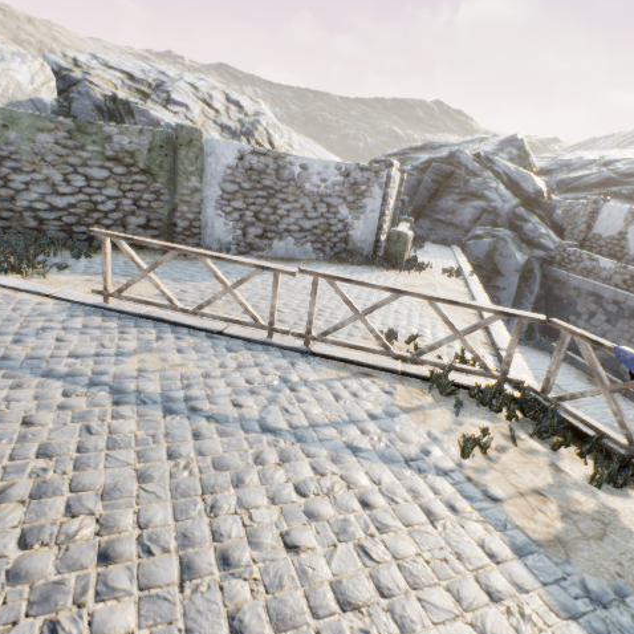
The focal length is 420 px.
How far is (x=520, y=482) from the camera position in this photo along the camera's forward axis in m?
4.18

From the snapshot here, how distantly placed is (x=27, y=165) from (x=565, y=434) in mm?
11882

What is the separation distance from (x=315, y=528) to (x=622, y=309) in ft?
55.0

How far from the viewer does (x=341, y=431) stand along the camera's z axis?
4624 mm

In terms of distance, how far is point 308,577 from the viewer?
9.53 ft

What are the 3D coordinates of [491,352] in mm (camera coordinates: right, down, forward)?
(3150, 638, 7576)

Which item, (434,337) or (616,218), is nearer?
(434,337)

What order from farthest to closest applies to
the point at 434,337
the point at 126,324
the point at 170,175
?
1. the point at 170,175
2. the point at 434,337
3. the point at 126,324

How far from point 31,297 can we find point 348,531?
21.6 ft

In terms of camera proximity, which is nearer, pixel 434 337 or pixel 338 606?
pixel 338 606

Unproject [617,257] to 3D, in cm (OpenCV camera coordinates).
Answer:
(1226, -240, 1709)

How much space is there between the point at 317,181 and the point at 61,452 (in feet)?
34.4

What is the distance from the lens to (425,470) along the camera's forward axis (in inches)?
164

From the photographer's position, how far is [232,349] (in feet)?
20.6

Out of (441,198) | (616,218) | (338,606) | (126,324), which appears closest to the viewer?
(338,606)

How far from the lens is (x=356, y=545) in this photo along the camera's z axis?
3.20 m

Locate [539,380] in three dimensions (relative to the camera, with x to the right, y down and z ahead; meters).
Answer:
(7.99, 2.27, 15.04)

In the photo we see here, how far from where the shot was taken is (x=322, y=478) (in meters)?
3.88

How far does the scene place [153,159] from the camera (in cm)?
1085

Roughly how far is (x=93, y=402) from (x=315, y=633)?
326 centimetres

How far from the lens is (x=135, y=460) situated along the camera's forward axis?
3.79m

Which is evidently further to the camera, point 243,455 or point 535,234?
point 535,234

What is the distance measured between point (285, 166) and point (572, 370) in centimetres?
1328
